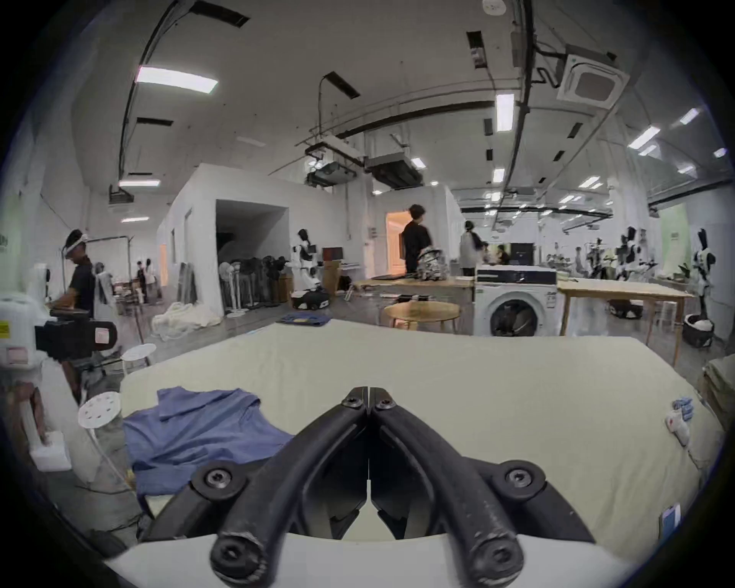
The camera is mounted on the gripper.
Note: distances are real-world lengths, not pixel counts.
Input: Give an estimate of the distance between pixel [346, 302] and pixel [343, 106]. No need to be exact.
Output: roughly 18 ft
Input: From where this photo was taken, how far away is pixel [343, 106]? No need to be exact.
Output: Looks like 15 ft.
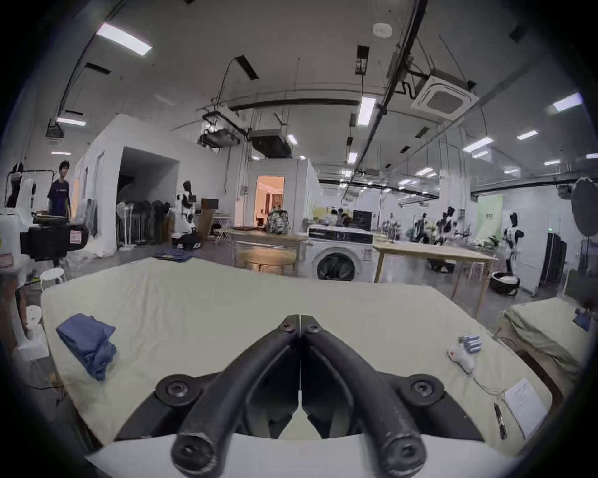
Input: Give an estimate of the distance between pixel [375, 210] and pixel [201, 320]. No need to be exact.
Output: roughly 27 ft
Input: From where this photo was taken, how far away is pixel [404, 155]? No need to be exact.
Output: Looks like 24 ft.
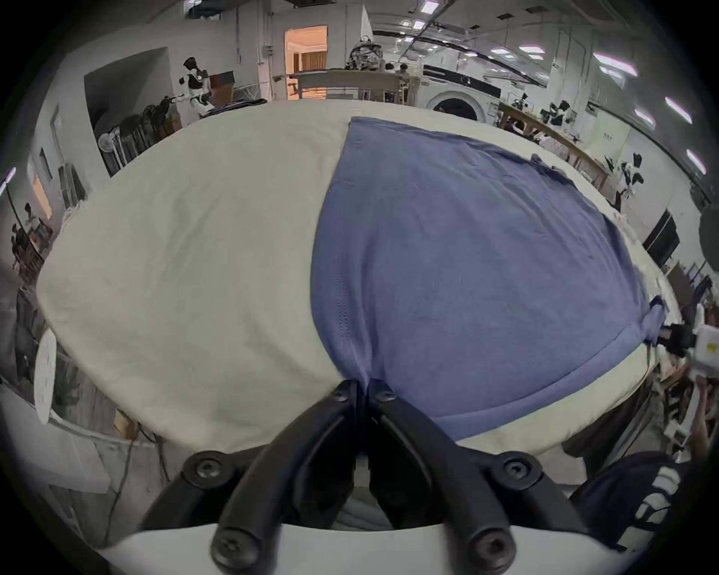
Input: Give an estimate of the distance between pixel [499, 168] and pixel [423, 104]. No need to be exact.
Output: roughly 4 ft
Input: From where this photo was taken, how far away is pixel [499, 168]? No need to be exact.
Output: Looks like 1 ft.
